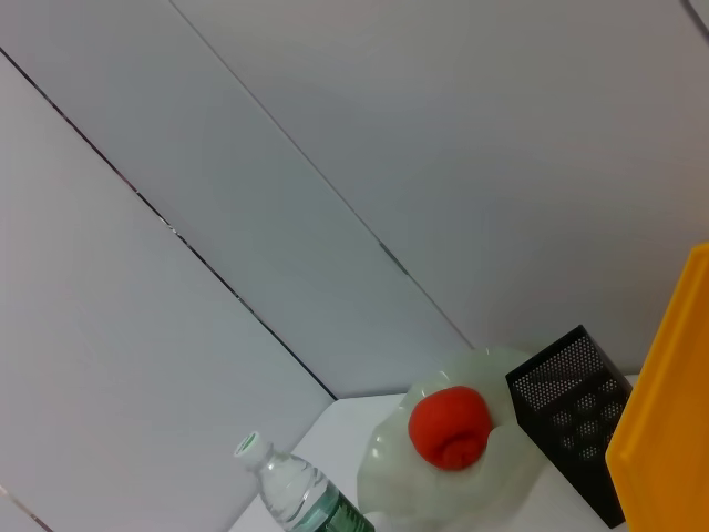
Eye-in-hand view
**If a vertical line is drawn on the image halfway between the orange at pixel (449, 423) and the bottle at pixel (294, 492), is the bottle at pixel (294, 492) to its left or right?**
Left

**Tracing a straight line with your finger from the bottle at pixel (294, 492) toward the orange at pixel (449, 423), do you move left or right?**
Right

